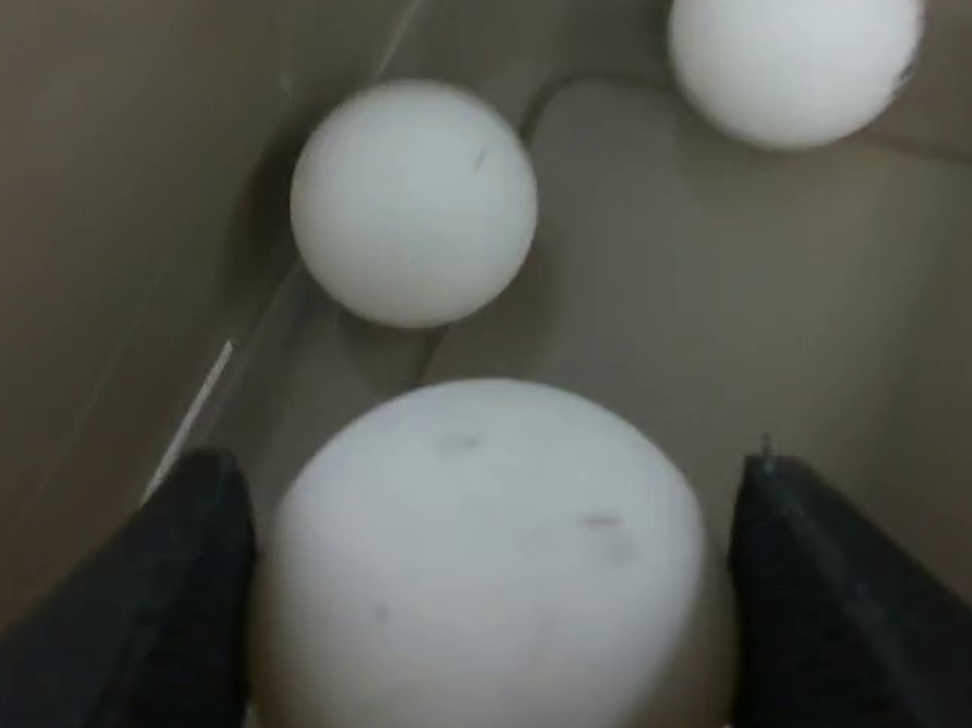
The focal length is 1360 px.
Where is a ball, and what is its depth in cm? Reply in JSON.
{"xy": [495, 591], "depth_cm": 9.4}
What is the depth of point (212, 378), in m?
0.248
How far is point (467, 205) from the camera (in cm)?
22.4
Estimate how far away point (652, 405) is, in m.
0.234
